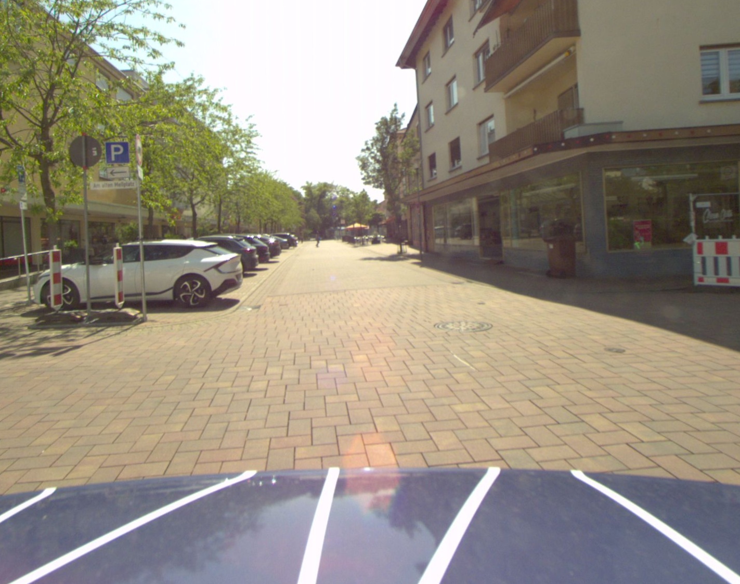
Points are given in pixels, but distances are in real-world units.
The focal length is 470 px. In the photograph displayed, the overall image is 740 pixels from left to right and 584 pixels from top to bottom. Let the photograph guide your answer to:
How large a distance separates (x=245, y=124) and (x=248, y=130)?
102 centimetres

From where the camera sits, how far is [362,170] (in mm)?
28963

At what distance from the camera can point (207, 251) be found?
1063 centimetres

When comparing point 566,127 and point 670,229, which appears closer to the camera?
point 566,127

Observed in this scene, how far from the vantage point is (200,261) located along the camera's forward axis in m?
10.4

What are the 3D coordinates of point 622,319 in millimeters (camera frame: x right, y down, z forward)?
(3987, 394, 8049)

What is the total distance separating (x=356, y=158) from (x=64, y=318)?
21.3 meters

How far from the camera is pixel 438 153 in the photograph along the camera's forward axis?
24634mm

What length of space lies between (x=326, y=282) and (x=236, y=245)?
4.52 m

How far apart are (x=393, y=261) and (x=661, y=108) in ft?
45.9

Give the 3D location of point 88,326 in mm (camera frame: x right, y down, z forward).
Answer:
(-5104, 615, 8305)

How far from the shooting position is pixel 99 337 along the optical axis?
26.3 feet

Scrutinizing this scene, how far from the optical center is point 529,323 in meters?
7.94

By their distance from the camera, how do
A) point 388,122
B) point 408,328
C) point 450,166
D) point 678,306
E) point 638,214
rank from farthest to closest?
1. point 388,122
2. point 450,166
3. point 638,214
4. point 678,306
5. point 408,328

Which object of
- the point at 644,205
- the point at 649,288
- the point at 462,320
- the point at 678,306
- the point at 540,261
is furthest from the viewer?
the point at 644,205

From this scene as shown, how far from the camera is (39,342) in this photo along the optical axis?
7.74 m

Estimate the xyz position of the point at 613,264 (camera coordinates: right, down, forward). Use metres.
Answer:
(5.87, -0.73, 12.06)

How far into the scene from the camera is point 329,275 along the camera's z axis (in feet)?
58.8

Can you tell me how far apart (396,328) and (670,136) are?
24.4 ft

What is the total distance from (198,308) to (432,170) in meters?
19.0

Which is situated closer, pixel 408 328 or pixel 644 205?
pixel 408 328

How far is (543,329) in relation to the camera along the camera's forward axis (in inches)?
289

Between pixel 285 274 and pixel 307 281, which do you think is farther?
pixel 285 274
